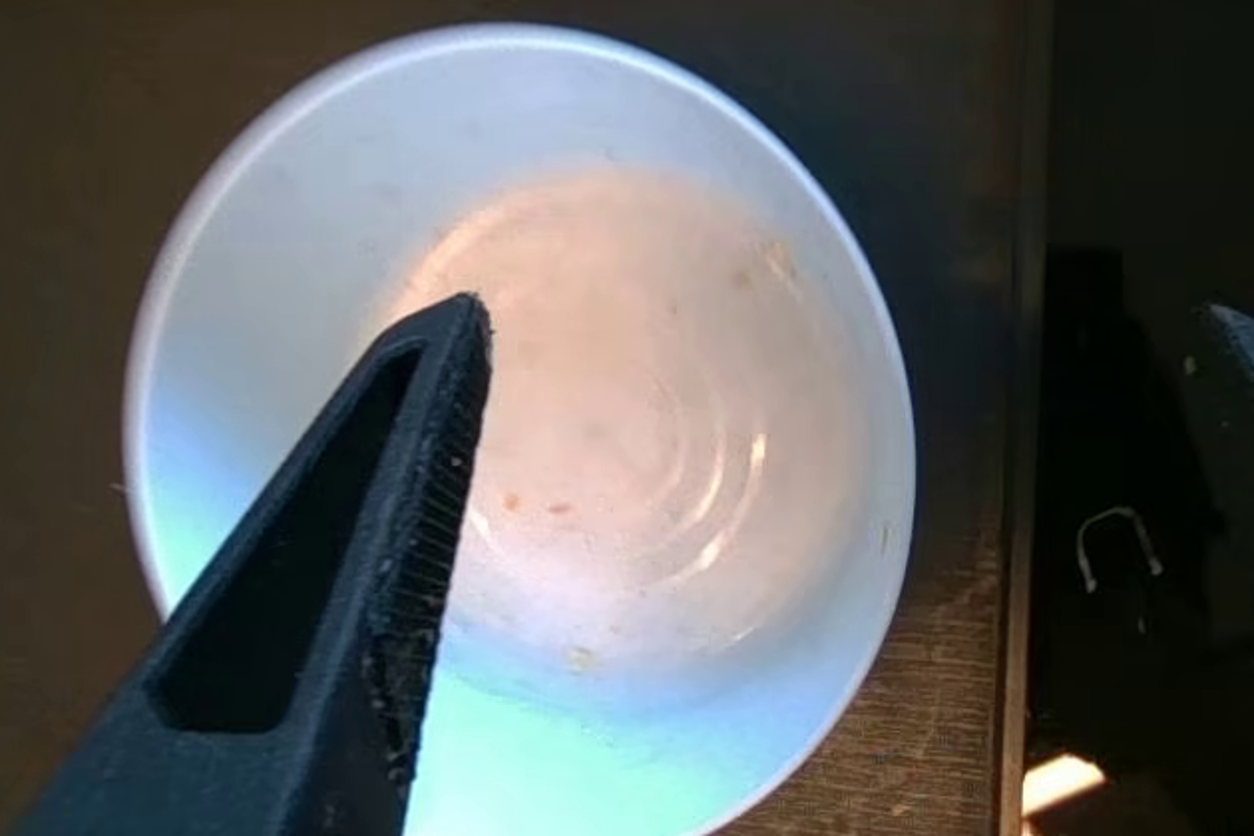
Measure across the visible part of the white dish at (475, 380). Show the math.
Real span ≈ 13.0 cm
Opposite edges: (232, 145), (831, 725)
Span in the image = √((831 − 232)² + (725 − 145)²) = 834 px
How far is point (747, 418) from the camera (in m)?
0.23
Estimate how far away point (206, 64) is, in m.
0.25
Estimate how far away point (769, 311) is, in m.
0.22
